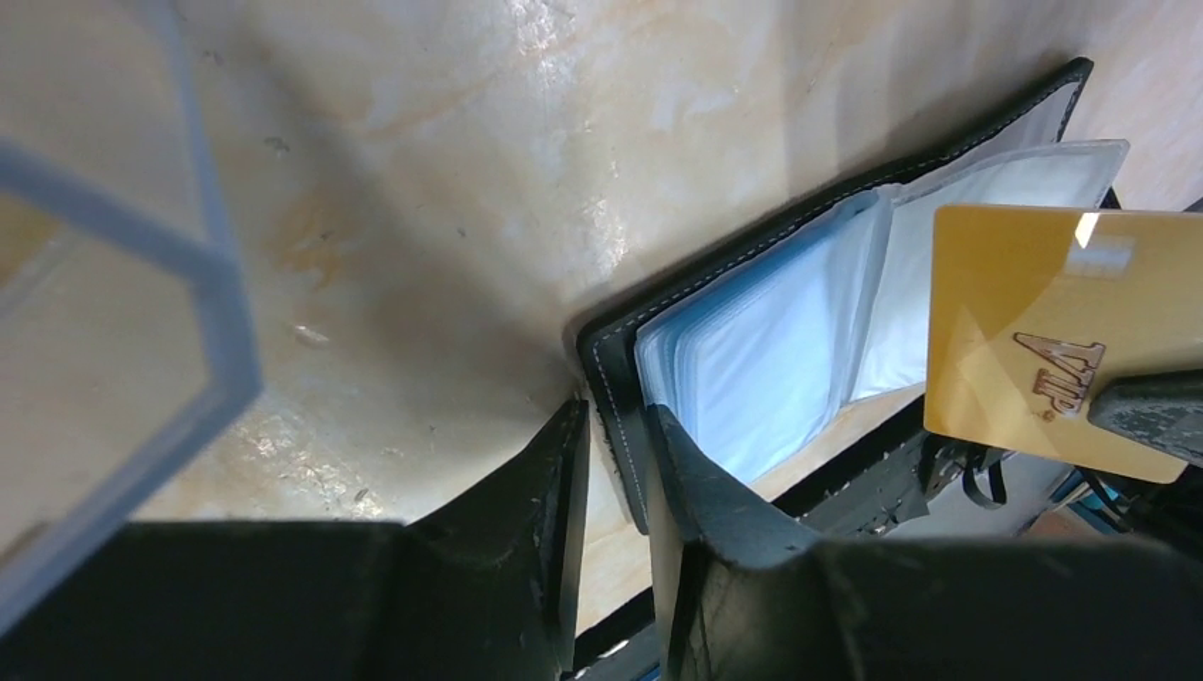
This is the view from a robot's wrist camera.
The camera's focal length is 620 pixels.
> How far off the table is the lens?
Around 8.8 cm.
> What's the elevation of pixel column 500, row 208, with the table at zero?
Around 0.0 cm.
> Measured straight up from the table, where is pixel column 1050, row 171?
Around 2.1 cm.
